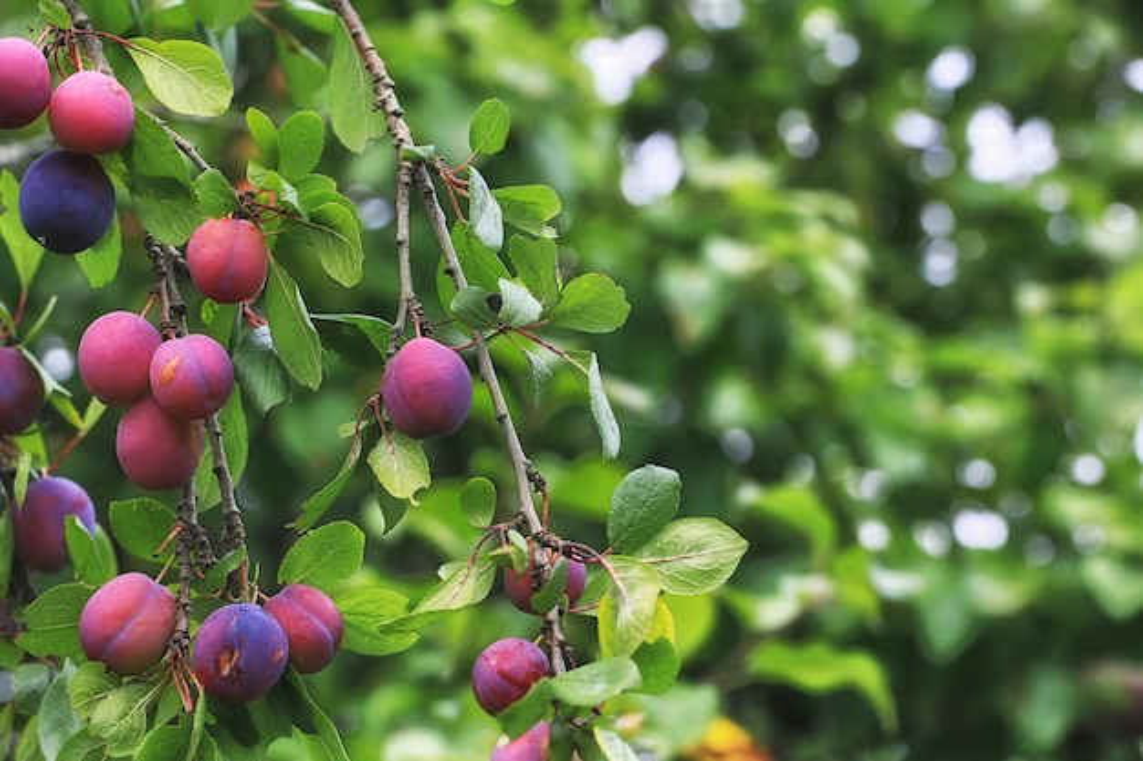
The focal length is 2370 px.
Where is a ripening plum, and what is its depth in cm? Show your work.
Position in the image: (66, 201)
Opposite edges: (57, 150), (75, 252)
Span in the image = √((75 - 57)² + (252 - 150)²) = 104 px
True span ≈ 3.9 cm
Depth = focal length · true span / span in the image = 2370 · 3.9 / 104 = 88.9 cm
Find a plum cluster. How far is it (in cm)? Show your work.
Position in the image: (156, 393)
Opposite edges: (121, 311), (188, 479)
Span in the image = √((188 - 121)² + (479 - 311)²) = 181 px
True span ≈ 6.8 cm
Depth = focal length · true span / span in the image = 2370 · 6.8 / 181 = 89.0 cm
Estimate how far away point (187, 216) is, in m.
0.907
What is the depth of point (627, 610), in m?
0.809
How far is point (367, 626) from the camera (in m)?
0.923
